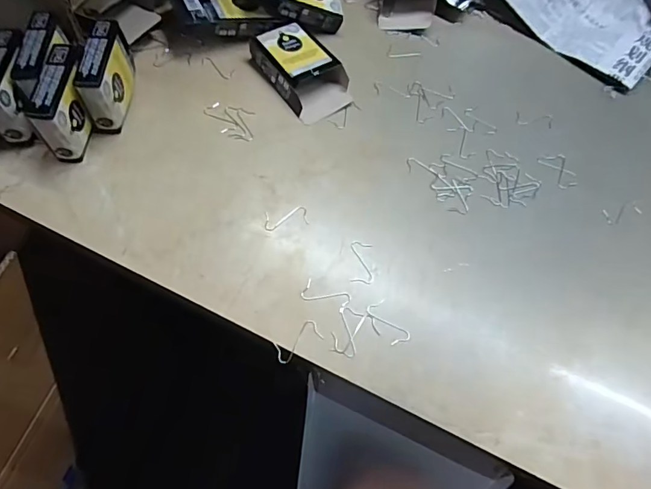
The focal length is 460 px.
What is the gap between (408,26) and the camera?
1.548 feet

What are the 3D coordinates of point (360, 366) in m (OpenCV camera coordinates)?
(0.024, 0.083, 0.314)

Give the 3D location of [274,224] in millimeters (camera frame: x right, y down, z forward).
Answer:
(-40, -15, 360)

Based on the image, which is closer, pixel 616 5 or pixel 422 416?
pixel 422 416

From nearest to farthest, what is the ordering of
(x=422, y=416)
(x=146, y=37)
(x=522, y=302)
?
(x=422, y=416)
(x=522, y=302)
(x=146, y=37)

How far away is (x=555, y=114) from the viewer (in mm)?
434

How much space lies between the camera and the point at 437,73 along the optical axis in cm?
44.9

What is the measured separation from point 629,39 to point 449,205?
282 millimetres

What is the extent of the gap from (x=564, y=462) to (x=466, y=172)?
9.01 inches

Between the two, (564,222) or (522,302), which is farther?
(564,222)

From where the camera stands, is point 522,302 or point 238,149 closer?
point 522,302

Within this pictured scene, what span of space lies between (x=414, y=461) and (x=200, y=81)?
0.37 meters

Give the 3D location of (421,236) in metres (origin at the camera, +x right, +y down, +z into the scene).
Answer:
(0.077, -0.007, 0.366)

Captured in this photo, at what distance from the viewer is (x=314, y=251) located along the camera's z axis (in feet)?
1.16

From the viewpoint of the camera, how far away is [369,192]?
37.9cm

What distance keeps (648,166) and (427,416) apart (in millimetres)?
312

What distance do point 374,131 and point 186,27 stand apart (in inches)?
8.40

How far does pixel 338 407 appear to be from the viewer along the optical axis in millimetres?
332

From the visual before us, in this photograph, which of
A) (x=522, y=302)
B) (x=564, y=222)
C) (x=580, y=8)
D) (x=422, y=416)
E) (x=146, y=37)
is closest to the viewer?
(x=422, y=416)

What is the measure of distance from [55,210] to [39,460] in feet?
0.95

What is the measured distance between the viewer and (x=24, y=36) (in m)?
0.35

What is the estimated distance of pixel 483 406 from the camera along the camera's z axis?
1.012 ft

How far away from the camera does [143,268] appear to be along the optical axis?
337mm
